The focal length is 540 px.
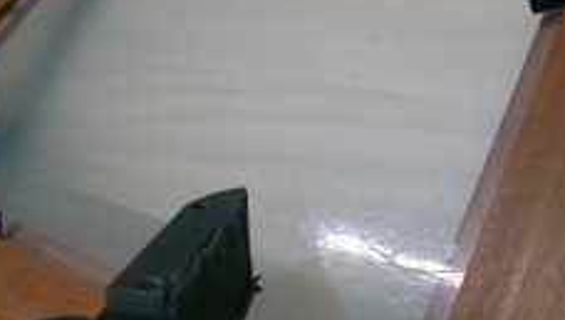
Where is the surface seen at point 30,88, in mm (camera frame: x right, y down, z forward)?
(-114, -33, 273)

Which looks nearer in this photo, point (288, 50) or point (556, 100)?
point (556, 100)

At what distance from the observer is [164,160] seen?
0.663 ft

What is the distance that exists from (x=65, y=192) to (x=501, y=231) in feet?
0.613

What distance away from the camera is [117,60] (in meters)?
0.242

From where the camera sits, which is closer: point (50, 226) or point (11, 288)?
point (11, 288)

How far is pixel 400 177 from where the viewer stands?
145 mm

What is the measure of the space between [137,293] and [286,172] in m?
0.105

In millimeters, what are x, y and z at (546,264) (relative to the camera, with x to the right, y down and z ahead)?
(39, 15, 73)

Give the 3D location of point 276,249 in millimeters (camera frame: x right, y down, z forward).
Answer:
(-1, 26, 160)

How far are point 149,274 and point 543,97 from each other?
0.241 ft

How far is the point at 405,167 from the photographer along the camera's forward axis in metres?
0.146

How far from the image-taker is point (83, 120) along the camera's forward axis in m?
0.240

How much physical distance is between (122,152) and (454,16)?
13.3 centimetres

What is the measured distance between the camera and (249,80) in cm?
19.3

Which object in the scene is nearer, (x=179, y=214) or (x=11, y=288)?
(x=179, y=214)

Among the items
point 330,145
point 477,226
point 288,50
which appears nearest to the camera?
point 477,226

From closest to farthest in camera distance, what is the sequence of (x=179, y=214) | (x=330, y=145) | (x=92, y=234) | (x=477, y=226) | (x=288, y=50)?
(x=179, y=214), (x=477, y=226), (x=330, y=145), (x=288, y=50), (x=92, y=234)

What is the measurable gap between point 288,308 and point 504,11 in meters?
0.103

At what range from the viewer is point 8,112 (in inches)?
10.85

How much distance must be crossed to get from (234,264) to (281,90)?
10.3 centimetres

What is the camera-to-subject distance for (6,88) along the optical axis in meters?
0.287

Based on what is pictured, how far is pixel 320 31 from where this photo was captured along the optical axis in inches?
7.18
